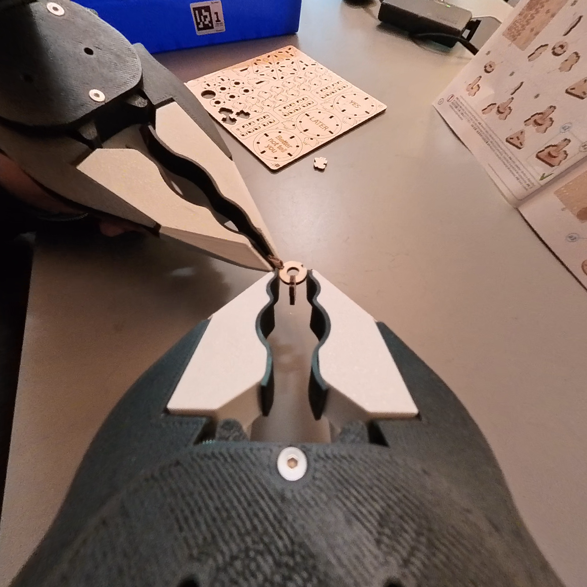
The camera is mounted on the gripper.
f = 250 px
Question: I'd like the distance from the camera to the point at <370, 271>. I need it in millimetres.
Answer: Approx. 213 millimetres

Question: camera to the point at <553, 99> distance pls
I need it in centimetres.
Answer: Approx. 22 centimetres

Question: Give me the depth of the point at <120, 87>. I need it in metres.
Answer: Approx. 0.12 metres

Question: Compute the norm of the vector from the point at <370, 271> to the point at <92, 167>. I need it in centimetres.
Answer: Approx. 19 centimetres

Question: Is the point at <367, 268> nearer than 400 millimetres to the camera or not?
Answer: Yes

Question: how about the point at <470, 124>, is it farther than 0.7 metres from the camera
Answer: No

